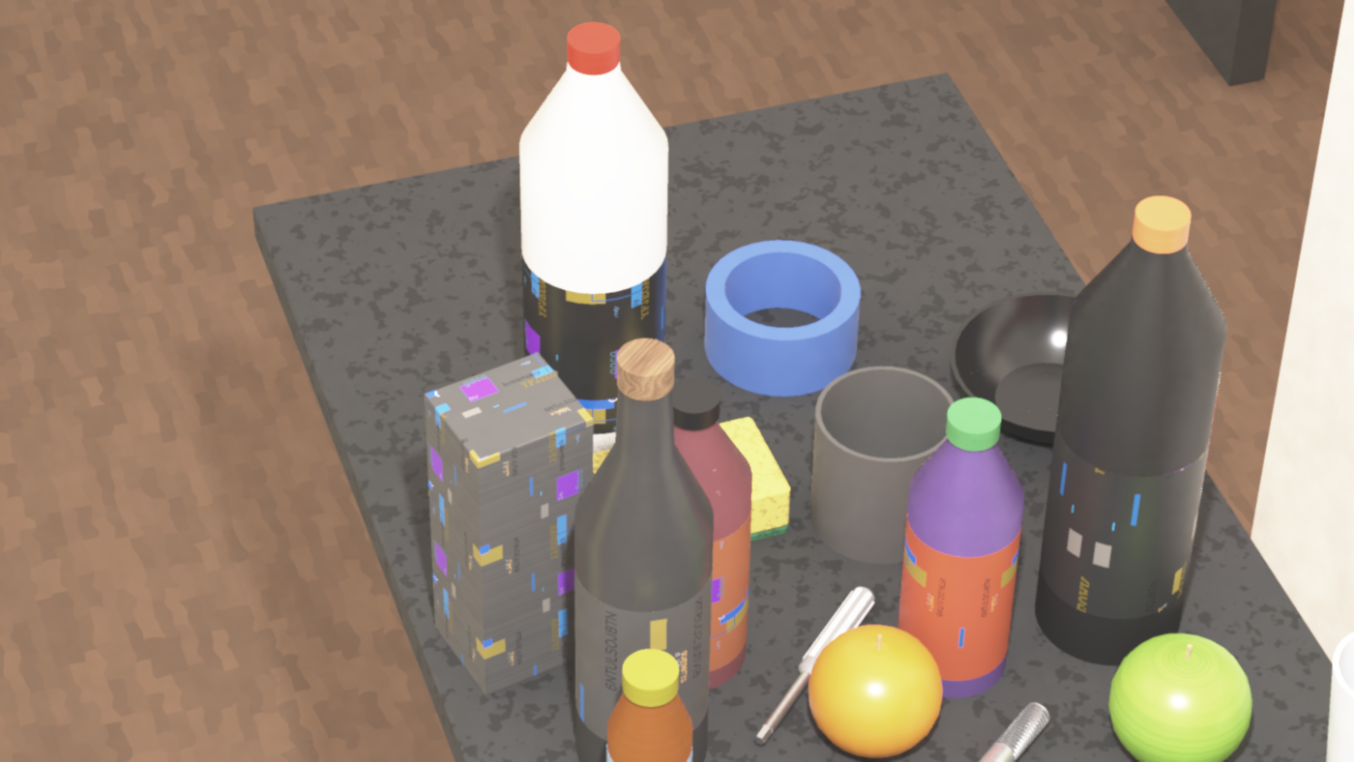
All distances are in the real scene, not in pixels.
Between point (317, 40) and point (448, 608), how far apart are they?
206.0 cm

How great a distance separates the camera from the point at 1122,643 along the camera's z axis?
2.032 meters

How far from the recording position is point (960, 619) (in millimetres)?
1979

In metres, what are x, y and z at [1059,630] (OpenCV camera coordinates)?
(0.228, 0.148, 2.045)

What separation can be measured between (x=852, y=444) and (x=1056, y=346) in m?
0.179

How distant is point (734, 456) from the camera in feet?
6.359

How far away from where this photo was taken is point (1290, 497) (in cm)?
286.0

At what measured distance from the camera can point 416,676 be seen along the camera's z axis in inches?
127.78

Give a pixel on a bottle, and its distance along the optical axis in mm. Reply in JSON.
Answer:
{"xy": [963, 551], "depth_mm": 1942}

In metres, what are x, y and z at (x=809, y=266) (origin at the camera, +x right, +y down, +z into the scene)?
(0.087, -0.075, 2.254)

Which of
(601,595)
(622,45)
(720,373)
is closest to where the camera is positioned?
(601,595)

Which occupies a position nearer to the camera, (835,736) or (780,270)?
(835,736)

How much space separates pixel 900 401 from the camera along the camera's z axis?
2.125 meters

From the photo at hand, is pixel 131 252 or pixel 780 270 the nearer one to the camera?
pixel 780 270

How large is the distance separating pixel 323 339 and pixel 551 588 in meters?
0.341

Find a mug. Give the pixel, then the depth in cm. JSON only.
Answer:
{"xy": [864, 484], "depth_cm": 206.4}

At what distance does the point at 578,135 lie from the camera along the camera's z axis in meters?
1.995

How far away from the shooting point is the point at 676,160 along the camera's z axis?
2.400 meters

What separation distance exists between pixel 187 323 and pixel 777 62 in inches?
31.05
